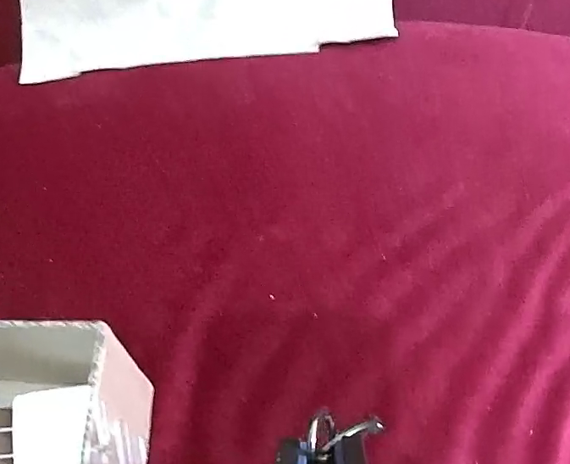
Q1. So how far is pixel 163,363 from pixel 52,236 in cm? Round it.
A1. 11 centimetres

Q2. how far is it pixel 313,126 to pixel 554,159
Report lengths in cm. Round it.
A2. 16 centimetres

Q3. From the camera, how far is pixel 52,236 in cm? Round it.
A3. 29 centimetres

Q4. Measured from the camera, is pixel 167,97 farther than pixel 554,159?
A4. yep

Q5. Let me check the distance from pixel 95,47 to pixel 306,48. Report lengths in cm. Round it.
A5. 17 centimetres

